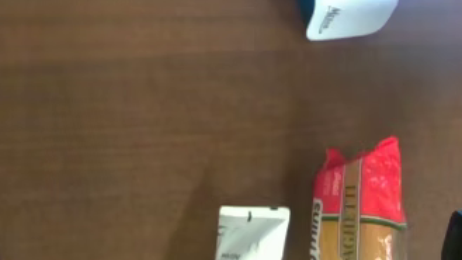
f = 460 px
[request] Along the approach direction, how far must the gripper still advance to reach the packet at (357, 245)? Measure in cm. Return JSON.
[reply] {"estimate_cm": 18.6}
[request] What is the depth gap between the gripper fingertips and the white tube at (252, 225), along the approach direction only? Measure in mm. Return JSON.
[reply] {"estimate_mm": 188}
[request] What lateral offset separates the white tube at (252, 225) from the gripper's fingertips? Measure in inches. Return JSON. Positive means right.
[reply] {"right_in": 0.8}
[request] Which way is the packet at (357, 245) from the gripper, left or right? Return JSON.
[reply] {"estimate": "right"}
